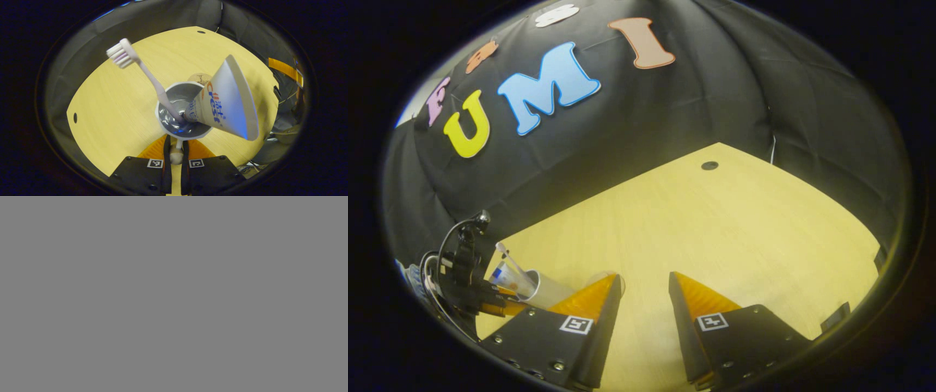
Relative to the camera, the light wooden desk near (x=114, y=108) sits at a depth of 20.7 centimetres.
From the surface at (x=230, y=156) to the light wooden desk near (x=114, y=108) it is 36.7 centimetres.
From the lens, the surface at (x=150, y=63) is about 26.2 centimetres away.
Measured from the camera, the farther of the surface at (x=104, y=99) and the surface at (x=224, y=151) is the surface at (x=104, y=99).
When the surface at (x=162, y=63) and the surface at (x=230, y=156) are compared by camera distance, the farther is the surface at (x=162, y=63).
